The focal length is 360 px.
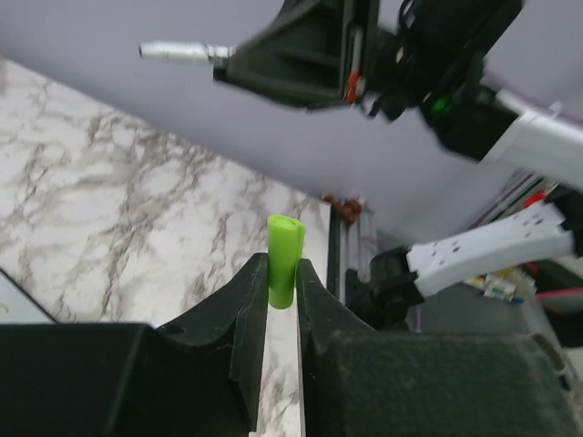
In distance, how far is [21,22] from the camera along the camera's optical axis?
63.8cm

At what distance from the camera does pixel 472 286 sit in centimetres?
84.0

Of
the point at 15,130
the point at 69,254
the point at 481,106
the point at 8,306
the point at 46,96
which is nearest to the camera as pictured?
the point at 481,106

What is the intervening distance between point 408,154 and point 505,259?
0.339 m

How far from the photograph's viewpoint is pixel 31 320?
0.362 m

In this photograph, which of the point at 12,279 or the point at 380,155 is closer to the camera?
the point at 12,279

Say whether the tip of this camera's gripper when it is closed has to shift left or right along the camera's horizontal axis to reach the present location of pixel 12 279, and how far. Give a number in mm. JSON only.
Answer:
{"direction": "left", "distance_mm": 315}

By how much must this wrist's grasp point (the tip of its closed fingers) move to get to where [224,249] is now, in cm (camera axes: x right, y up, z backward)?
(-10.8, -2.6, -43.7)

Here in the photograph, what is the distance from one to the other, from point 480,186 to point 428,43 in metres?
0.571

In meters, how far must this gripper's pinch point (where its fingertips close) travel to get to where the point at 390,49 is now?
0.217

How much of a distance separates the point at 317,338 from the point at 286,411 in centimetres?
44.2

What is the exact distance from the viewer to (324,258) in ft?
2.232

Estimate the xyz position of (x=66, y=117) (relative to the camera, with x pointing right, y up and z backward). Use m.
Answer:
(-0.403, 0.186, -0.626)

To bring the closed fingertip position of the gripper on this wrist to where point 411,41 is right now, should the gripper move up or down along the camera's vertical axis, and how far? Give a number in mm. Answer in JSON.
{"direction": "up", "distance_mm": 165}

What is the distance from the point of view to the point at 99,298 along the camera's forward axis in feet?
1.460

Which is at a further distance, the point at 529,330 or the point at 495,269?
the point at 529,330

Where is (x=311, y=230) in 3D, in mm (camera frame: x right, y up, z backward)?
(36, -16, -718)

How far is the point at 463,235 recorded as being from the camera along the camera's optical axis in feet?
1.618

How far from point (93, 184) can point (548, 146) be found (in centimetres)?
60.5

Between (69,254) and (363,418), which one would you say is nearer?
(363,418)

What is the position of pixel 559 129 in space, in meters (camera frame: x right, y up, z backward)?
(0.266, 0.093, -0.352)

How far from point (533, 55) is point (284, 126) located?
442mm

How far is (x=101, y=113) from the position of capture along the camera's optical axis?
674 millimetres

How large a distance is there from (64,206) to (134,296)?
0.575 feet

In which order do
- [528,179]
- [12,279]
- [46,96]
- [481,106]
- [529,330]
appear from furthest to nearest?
[529,330] > [528,179] > [46,96] > [12,279] > [481,106]

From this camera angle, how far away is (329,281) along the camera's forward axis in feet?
2.118

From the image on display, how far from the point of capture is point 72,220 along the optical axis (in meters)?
0.498
